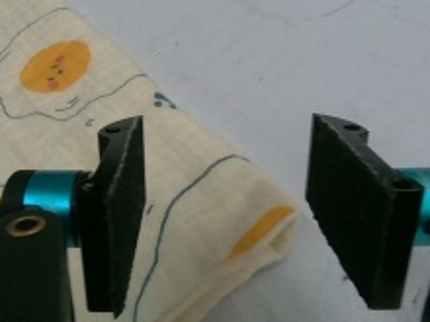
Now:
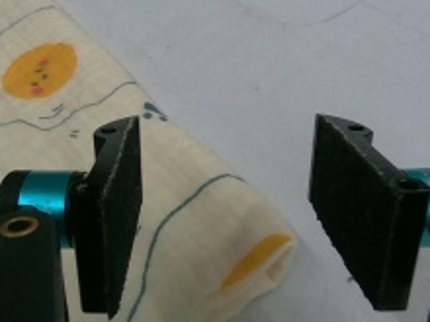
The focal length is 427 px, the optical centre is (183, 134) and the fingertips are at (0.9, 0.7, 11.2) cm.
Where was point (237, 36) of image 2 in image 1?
[242, 31]
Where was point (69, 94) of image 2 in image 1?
[83, 87]
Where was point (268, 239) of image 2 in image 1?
[273, 210]
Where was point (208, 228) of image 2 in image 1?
[216, 204]
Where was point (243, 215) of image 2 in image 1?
[249, 191]
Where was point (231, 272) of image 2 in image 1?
[239, 242]
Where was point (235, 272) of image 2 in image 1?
[243, 242]
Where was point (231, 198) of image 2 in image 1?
[238, 176]
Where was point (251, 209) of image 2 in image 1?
[256, 186]
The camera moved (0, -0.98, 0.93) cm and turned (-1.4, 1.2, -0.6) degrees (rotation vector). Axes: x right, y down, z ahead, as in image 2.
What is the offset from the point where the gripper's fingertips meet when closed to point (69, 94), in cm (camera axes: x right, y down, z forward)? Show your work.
In image 1: (83, 87)
Lens distortion: small
Without the rotation = (83, 87) rotated by (1.4, -1.2, 0.6) degrees = (74, 75)
Disparity in y = 75 - 94 = -19 px
Pixels from centre = 75 - 134 = -59 px
Depth = (focal length * move down - pixels from centre * move ahead) / disparity = (427 * (-0.98) - (-59) * 0.93) / (-19) = (-418.46 - (-54.87)) / (-19) = -363.59 / (-19) = 19.1 cm
Right of the camera = (x - centre x) * depth / focal length = (69 - 183) * 19.1 / 427 = -5.1 cm
Down from the camera = (y - centre y) * depth / focal length = (94 - 134) * 19.1 / 427 = -1.8 cm
Offset = (right, down, depth) - fingertips = (-5.1, -1.8, 19.1) - (0.9, 0.7, 11.2) = (-6.0, -2.5, 7.9) cm
Between the fingers? no
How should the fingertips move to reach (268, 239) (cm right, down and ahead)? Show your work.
In image 1: (273, 210)
Lens distortion: small
Without the rotation = (273, 210) rotated by (1.4, -1.2, 0.6) degrees = (263, 200)
Disparity in y = 200 - 239 = -39 px
Pixels from centre = 200 - 134 = 66 px
Depth = (focal length * move down - pixels from centre * move ahead) / disparity = (427 * (-0.98) - 66 * 0.93) / (-39) = (-418.46 - 61.38) / (-39) = -479.84 / (-39) = 12.3 cm
Right of the camera = (x - centre x) * depth / focal length = (268 - 183) * 12.3 / 427 = 2.4 cm
Down from the camera = (y - centre y) * depth / focal length = (239 - 134) * 12.3 / 427 = 3.0 cm
Offset = (right, down, depth) - fingertips = (2.4, 3.0, 12.3) - (0.9, 0.7, 11.2) = (1.5, 2.3, 1.1) cm
Between the fingers? no
